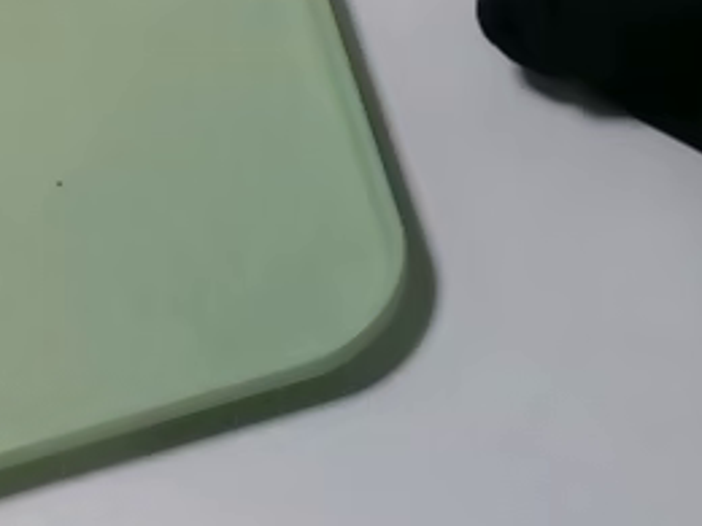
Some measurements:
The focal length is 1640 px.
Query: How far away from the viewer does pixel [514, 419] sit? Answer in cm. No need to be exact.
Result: Close to 40cm.
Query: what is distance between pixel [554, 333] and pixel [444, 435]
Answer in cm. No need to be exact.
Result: roughly 4cm
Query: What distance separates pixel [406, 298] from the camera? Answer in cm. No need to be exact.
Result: 43cm or so.
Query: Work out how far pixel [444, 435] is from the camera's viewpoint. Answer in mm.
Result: It's 403mm away.
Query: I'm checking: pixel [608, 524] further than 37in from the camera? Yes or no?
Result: No
